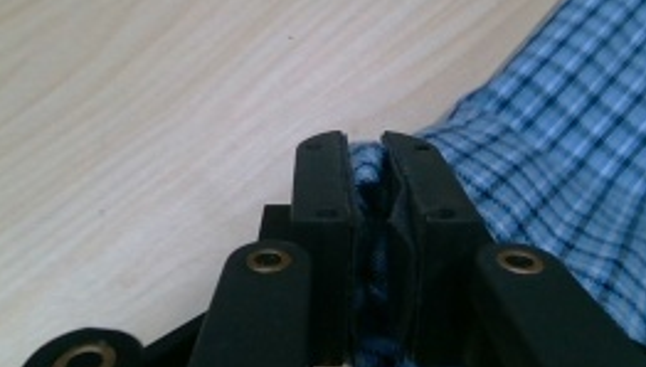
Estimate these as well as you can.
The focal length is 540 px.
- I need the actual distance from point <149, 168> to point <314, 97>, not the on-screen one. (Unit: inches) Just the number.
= 2.7
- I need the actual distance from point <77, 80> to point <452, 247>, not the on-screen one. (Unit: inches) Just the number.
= 7.3
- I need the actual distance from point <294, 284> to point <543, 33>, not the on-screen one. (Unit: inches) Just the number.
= 6.7
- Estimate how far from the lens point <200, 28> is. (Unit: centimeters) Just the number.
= 22.3
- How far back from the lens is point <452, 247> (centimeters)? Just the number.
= 7.9
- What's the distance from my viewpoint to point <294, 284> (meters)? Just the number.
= 0.069
